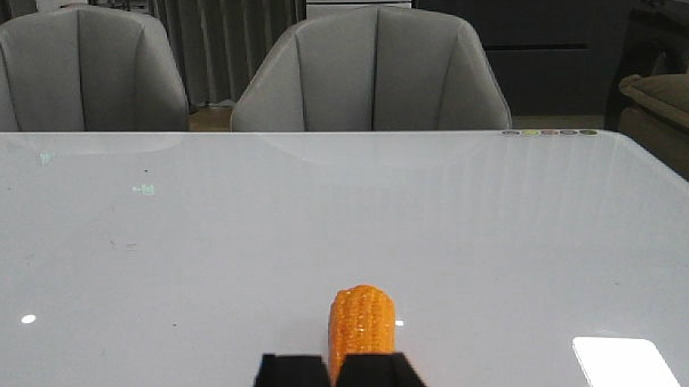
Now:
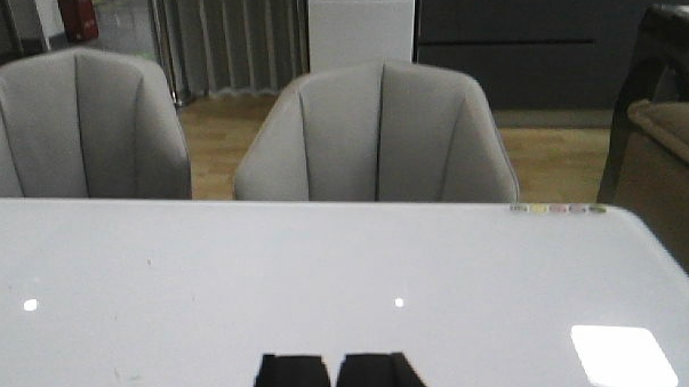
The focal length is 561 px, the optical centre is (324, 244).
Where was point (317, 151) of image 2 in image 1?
[313, 92]
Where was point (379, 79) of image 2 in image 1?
[375, 23]
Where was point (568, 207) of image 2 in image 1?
[559, 131]
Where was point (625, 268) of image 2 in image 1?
[616, 170]
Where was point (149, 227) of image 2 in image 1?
[146, 147]
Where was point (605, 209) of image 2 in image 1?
[596, 132]
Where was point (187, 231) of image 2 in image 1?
[184, 149]
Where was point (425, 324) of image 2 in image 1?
[418, 207]
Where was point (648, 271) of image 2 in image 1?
[639, 171]
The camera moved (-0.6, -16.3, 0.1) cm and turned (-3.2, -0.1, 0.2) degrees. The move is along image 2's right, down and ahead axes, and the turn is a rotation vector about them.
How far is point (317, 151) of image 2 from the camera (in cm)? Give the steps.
In image 1: (313, 92)
Lens distortion: small
Corrected for the turn = (313, 92) rotated by (3.2, 0.1, -0.2) degrees = (313, 58)
Shift in y = 58 - 151 = -93 px
Pixels from centre = 58 - 244 = -186 px
Depth = (focal length * move down - pixels from centre * move ahead) / shift = (561 * (-16.3) - (-186) * 0.1) / (-93) = (-9144.3 - (-18.6)) / (-93) = -9125.7 / (-93) = 98.1 cm
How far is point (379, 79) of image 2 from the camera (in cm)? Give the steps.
In image 1: (375, 23)
Lens distortion: small
Corrected for the turn = (375, 23) rotated by (3.2, 0.1, -0.2) degrees = (376, -14)
Shift in y = -14 - 79 = -93 px
Pixels from centre = -14 - 244 = -258 px
Depth = (focal length * move down - pixels from centre * move ahead) / shift = (561 * (-16.3) - (-258) * 0.1) / (-93) = (-9144.3 - (-25.8)) / (-93) = -9118.5 / (-93) = 98.0 cm
